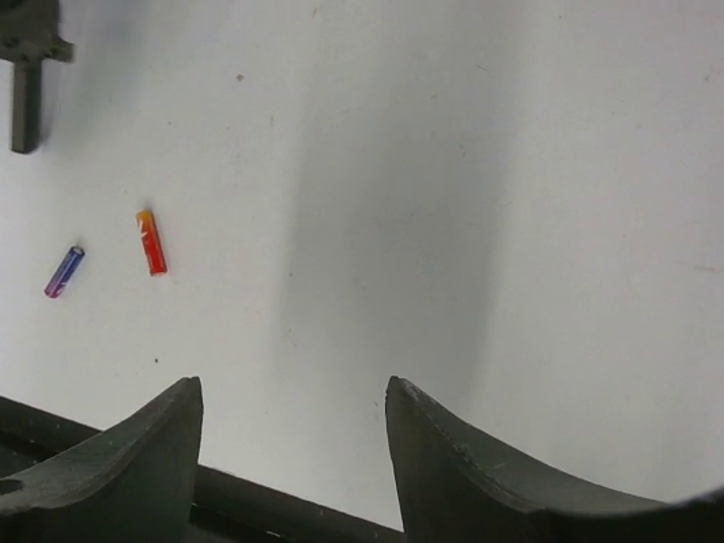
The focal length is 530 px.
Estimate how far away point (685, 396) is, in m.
0.242
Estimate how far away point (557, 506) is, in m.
0.062
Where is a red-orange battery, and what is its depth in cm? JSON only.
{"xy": [151, 241], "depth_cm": 35.1}
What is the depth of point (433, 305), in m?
0.286
